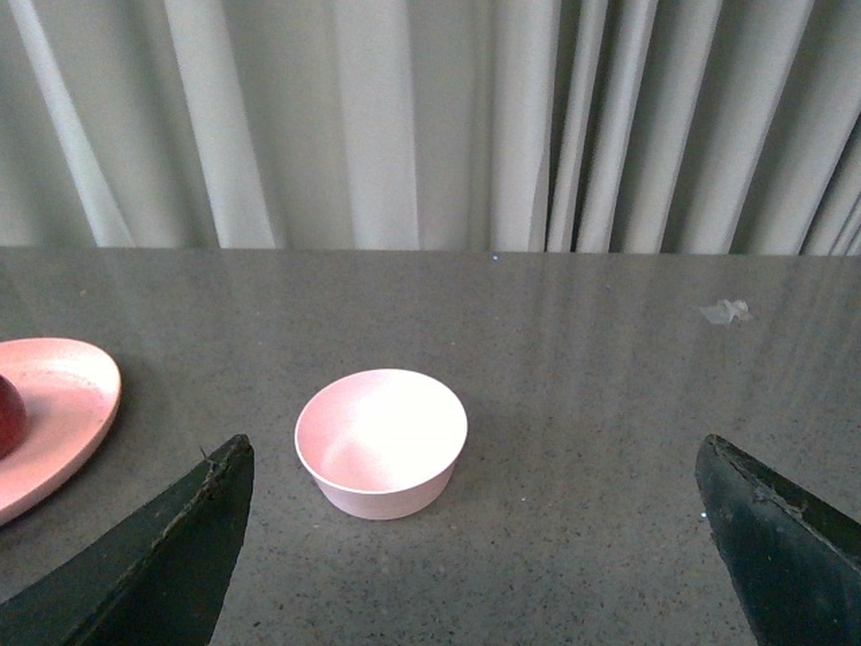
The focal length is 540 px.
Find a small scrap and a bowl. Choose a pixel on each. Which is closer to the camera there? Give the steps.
Small scrap: at (724, 311), depth ≈ 58.0 cm
Bowl: at (381, 442), depth ≈ 41.9 cm
Comparison: 41.9 < 58.0
Closer to the camera: bowl
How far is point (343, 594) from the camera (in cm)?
31.7
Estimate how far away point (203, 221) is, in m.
0.73
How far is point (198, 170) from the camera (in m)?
0.68
